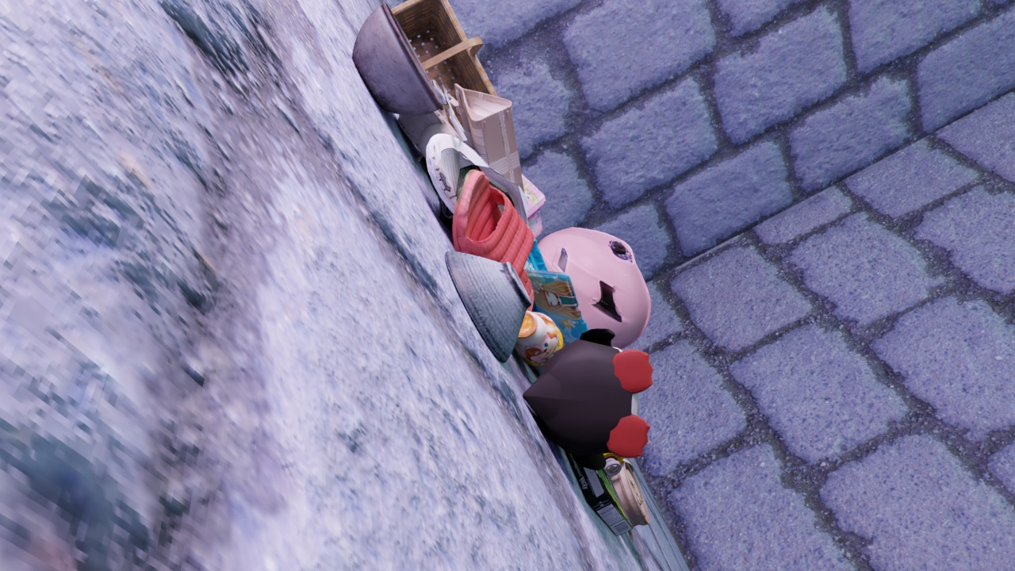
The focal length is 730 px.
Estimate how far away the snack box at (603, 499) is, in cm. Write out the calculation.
Opposite edges: (573, 457), (612, 532)
Physical span: about 10.9 cm
Span in the image = sqrt((612 - 573)^2 + (532 - 457)^2) = 85 px
Distance = focal length * physical span / span in the image = 730 * 10.9 / 85 = 93.6 cm
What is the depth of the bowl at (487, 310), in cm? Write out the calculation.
Opposite edges: (449, 251), (506, 361)
Physical span: about 13.6 cm
Span in the image = sqrt((506 - 449)^2 + (361 - 251)^2) = 124 px
Distance = focal length * physical span / span in the image = 730 * 13.6 / 124 = 80.1 cm
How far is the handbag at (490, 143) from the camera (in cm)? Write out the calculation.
Opposite edges: (454, 85), (521, 191)
Physical span: about 19.0 cm
Span in the image = sqrt((521 - 454)^2 + (191 - 85)^2) = 125 px
Distance = focal length * physical span / span in the image = 730 * 19.0 / 125 = 111.0 cm
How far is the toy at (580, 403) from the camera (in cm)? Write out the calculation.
Opposite edges: (587, 331), (587, 462)
Physical span: about 15.8 cm
Span in the image = 462 - 331 = 131 px
Distance = focal length * physical span / span in the image = 730 * 15.8 / 131 = 88.0 cm
